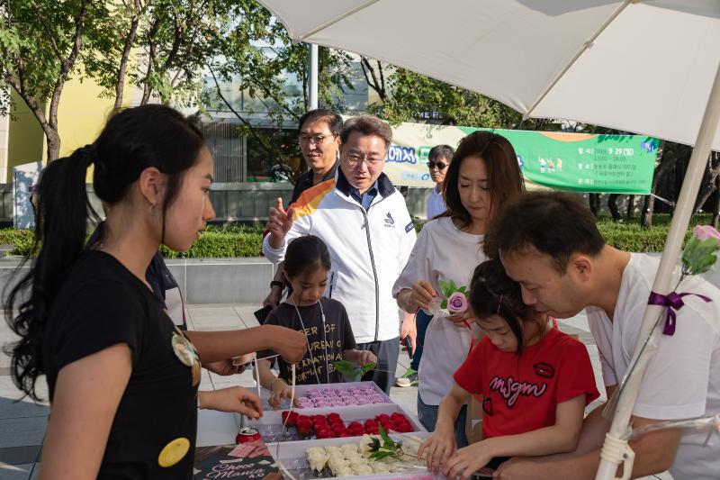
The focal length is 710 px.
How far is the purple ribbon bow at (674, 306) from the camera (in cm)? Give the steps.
Opposite edges: (648, 301), (712, 301)
Real size ≈ 12.6 cm
Size in the image = 712 - 648 = 64 px
Distance from the camera = focal length · real size / size in the image = 710 · 12.6 / 64 = 139.8 cm
